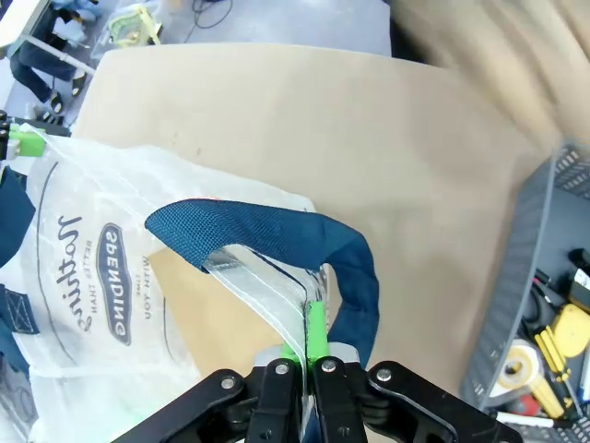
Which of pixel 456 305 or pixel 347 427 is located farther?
pixel 456 305

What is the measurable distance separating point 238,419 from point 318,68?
41.3cm

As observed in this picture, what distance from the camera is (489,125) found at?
1.046 ft

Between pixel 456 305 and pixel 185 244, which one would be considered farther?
pixel 456 305

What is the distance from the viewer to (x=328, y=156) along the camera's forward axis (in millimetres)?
385

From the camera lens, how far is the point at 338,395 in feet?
0.27

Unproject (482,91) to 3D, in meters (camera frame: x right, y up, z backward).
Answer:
(0.209, 0.155, -0.321)

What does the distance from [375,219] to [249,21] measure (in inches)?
64.37

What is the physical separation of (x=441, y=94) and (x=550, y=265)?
0.22m

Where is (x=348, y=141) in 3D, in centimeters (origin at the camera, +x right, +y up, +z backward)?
(5.7, 10.1, -37.9)

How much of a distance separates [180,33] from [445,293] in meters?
2.01

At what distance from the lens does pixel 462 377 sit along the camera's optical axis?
11.62 inches

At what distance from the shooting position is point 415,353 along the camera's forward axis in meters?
0.32

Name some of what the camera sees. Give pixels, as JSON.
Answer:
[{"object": "navy strap handle", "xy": [277, 235]}]

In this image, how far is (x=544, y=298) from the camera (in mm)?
259

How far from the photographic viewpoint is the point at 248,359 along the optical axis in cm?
36.8

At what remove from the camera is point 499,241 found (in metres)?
0.30

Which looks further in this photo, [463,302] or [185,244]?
[463,302]
